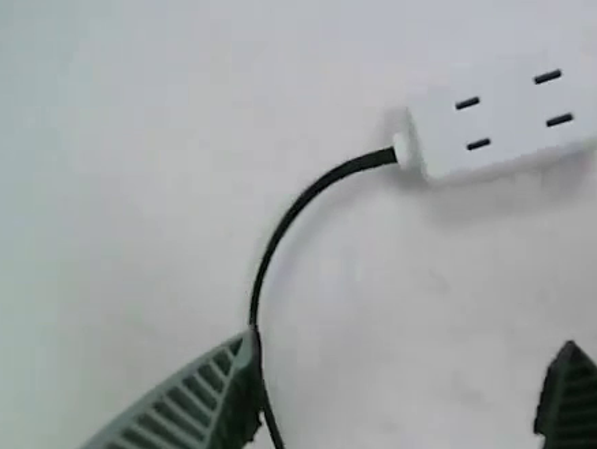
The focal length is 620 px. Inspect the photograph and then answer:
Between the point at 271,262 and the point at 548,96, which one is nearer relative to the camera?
the point at 548,96

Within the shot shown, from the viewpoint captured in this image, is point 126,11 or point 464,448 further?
point 126,11

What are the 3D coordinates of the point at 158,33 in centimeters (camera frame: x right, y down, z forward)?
(-4.7, -6.4, 20.7)

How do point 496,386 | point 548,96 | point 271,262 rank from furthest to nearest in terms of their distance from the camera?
point 271,262 > point 496,386 > point 548,96

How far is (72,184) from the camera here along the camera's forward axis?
225 millimetres

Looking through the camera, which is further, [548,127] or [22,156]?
[22,156]

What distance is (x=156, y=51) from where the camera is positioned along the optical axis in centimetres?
20.9

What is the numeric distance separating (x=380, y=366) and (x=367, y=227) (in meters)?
0.044

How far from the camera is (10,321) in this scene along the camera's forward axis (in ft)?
0.790

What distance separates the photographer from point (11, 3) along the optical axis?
0.225 m

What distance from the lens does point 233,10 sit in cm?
19.8

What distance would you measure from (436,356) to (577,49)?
95 millimetres

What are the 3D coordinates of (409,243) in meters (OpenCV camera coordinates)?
(0.034, 0.006, 0.189)

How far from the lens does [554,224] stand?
0.175 meters

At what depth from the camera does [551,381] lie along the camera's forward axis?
120 millimetres

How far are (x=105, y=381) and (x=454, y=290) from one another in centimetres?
13.2

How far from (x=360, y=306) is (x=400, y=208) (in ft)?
0.109

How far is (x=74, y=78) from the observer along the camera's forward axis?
8.65 inches

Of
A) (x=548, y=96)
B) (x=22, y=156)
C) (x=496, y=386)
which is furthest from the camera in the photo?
(x=22, y=156)

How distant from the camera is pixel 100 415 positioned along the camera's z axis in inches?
9.11

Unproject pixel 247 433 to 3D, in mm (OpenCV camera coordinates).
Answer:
(-10, 39, 116)

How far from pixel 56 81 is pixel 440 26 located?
135 millimetres
